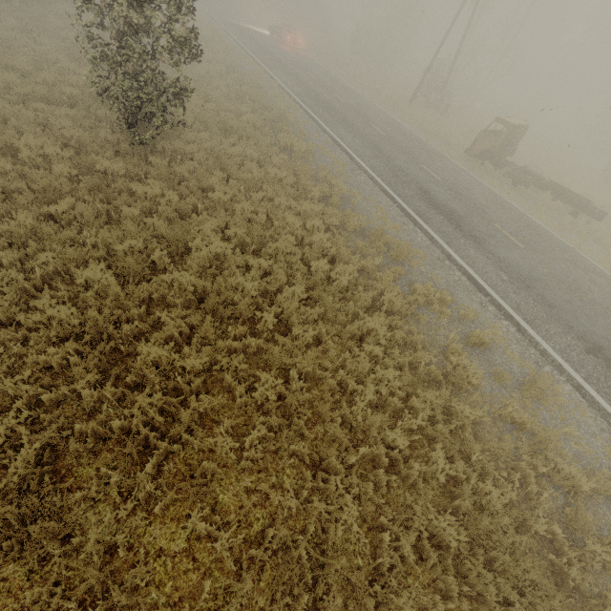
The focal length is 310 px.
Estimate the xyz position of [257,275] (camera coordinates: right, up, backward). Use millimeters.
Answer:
(-1140, 711, -7223)

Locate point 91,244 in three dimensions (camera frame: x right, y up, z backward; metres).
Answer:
(-4.79, 1.35, -6.83)

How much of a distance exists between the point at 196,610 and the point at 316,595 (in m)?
1.42

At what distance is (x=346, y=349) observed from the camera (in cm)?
670

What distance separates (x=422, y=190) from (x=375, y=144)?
4.47 metres

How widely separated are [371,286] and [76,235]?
22.4 feet

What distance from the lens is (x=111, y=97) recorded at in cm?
864

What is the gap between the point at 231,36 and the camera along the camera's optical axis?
26781 mm

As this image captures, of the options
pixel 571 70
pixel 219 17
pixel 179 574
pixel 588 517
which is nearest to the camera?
pixel 179 574

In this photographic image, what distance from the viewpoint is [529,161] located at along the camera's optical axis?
873 inches

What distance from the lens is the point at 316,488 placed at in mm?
4715

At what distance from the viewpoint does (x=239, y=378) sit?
5.62 metres

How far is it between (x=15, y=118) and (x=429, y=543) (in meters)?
14.2

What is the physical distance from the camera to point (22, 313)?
5125mm

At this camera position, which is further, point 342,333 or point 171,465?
point 342,333

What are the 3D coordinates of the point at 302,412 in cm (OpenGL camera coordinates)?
(-6, -193, -548)

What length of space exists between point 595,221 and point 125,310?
22437 millimetres

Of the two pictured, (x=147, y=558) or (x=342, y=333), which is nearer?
(x=147, y=558)

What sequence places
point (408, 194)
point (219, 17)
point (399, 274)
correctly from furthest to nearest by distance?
point (219, 17), point (408, 194), point (399, 274)

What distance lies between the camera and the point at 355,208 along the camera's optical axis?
10.9 metres

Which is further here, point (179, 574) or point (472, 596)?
point (472, 596)
